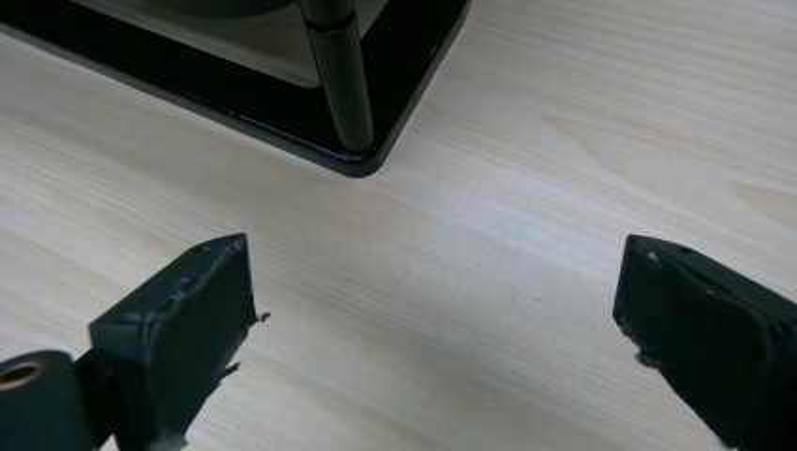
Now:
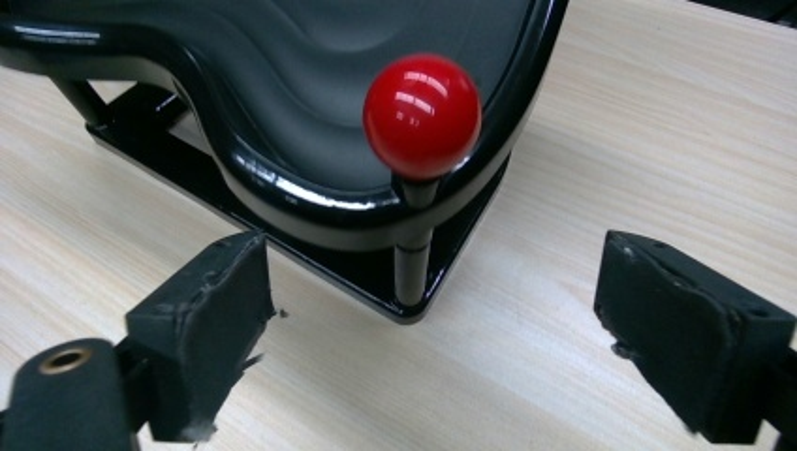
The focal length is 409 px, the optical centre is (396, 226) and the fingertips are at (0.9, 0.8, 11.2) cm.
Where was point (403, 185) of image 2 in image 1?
out of view
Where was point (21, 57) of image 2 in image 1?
out of view
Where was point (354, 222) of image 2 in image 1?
out of view
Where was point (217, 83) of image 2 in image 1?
out of view
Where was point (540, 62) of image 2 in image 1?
out of view
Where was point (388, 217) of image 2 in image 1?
out of view
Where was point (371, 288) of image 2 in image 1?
[311, 137]
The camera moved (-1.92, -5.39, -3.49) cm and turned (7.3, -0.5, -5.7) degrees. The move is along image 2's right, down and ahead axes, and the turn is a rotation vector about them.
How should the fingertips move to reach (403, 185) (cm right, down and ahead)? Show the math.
Match in image 1: out of view, so can't triangulate
Estimated depth ≈ 12.3 cm
Right of the camera = (x − centre x) × depth / focal length = (403 − 396) × 12.3 / 409 = 0.2 cm
Down from the camera = (y − centre y) × depth / focal length = (185 − 226) × 12.3 / 409 = -1.2 cm
From the fingertips = (right, down, depth) − fingertips = (0.2, -1.2, 12.3) − (0.9, 0.8, 11.2) = (-0.7, -2.0, 1.1) cm
If I closed now, would that point be between the fingertips? no
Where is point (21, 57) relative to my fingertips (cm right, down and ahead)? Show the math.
Match in image 1: out of view, so can't triangulate
Estimated depth ≈ 16.9 cm
Right of the camera ≈ -15.6 cm
Down from the camera ≈ -7.1 cm
From the fingertips = (right, down, depth) − fingertips = (-15.6, -7.1, 16.9) − (0.9, 0.8, 11.2) = (-16.5, -7.9, 5.7) cm
If I closed now, would that point be between the fingertips? no
